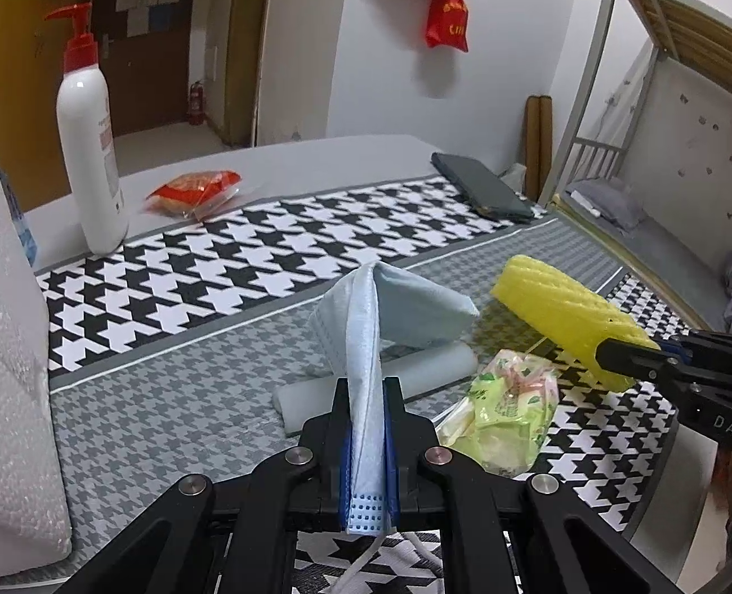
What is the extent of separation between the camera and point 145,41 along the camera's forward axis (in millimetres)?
2109

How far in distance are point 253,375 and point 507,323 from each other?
16.9 cm

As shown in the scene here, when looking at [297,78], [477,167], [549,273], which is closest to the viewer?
[549,273]

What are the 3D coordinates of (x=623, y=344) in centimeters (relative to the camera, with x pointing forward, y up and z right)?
(15.2, -2.6, 14.2)

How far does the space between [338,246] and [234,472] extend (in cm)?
18.1

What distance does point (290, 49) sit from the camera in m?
1.27

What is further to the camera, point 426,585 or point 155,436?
point 155,436

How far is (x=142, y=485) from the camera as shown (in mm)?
114

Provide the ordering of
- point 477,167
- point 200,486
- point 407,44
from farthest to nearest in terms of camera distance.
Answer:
1. point 407,44
2. point 477,167
3. point 200,486

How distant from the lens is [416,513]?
0.214ft

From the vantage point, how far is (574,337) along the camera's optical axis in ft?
0.57

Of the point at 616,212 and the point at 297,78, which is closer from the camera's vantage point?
the point at 616,212

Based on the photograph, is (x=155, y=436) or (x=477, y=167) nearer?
(x=155, y=436)

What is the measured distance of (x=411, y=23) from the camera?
41.84 inches

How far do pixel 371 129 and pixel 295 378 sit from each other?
4.559 feet

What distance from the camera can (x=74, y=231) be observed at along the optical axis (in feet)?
0.77

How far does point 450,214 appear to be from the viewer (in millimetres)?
337

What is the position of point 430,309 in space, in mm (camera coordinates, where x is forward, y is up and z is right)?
(150, -5, 28)

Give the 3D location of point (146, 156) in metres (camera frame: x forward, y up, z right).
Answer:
(2.226, 1.142, -1.773)

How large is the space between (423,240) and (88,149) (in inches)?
10.85

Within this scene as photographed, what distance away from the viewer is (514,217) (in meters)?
0.35

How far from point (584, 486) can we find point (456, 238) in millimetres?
228

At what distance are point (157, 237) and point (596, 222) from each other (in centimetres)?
142.1
